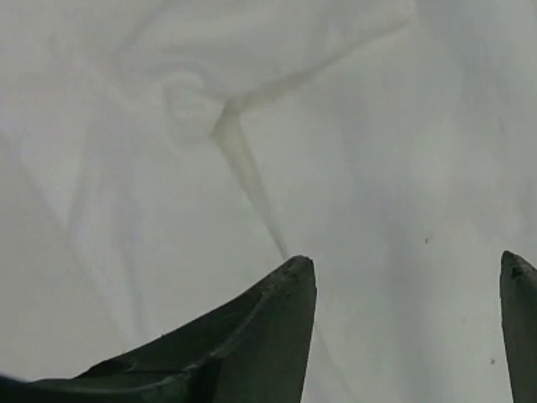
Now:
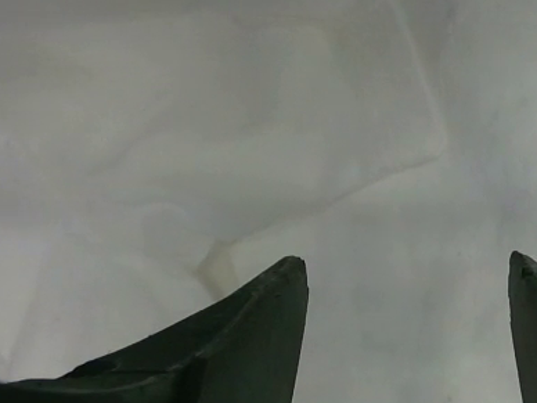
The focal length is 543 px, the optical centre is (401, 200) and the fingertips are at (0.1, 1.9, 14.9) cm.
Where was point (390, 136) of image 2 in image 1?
[366, 4]
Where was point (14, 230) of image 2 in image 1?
[62, 109]
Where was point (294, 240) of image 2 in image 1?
[292, 109]
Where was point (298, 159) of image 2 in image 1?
[290, 31]
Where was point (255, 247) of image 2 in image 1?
[259, 113]
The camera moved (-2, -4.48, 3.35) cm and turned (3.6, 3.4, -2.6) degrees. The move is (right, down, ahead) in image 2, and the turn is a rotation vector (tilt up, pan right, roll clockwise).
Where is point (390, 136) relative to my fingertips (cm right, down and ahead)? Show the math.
Same point in image 1: (366, 4)
Lens distortion: small
Without the rotation = (366, 4) rotated by (-3.6, -3.4, 2.6) degrees = (343, 39)
Shift in y = 39 - 136 = -97 px
Pixels from centre = 39 - 200 = -161 px
Depth = (focal length × move down - pixels from centre × move ahead) / shift = (543 × (-4.48) - (-161) × 3.35) / (-97) = (-2432.64 - (-539.35)) / (-97) = -1893.29 / (-97) = 19.5 cm
Right of the camera = (x - centre x) × depth / focal length = (390 - 401) × 19.5 / 543 = -0.4 cm
Down from the camera = (y - centre y) × depth / focal length = (136 - 200) × 19.5 / 543 = -2.3 cm
Offset = (right, down, depth) - fingertips = (-0.4, -2.3, 19.5) - (0.1, 1.9, 14.9) = (-0.5, -4.2, 4.6) cm
Between the fingers? no
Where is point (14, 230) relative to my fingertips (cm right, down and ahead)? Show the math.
Same point in image 1: (62, 109)
Lens distortion: small
Without the rotation = (62, 109) rotated by (-3.6, -3.4, 2.6) degrees = (23, 124)
Shift in y = 124 - 230 = -106 px
Pixels from centre = 124 - 200 = -76 px
Depth = (focal length × move down - pixels from centre × move ahead) / shift = (543 × (-4.48) - (-76) × 3.35) / (-106) = (-2432.64 - (-254.6)) / (-106) = -2178.04 / (-106) = 20.5 cm
Right of the camera ≈ -14.8 cm
Down from the camera ≈ 1.2 cm
Offset = (right, down, depth) - fingertips = (-14.8, 1.2, 20.5) - (0.1, 1.9, 14.9) = (-14.9, -0.7, 5.6) cm
Between the fingers? no
